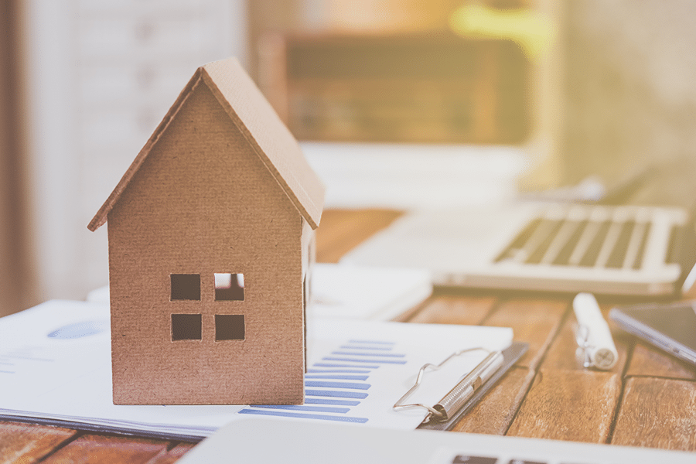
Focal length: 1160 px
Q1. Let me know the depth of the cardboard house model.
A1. 24.5 inches

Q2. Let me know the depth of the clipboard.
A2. 26.1 inches

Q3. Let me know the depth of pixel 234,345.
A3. 24.6 inches

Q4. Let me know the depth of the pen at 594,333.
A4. 29.2 inches

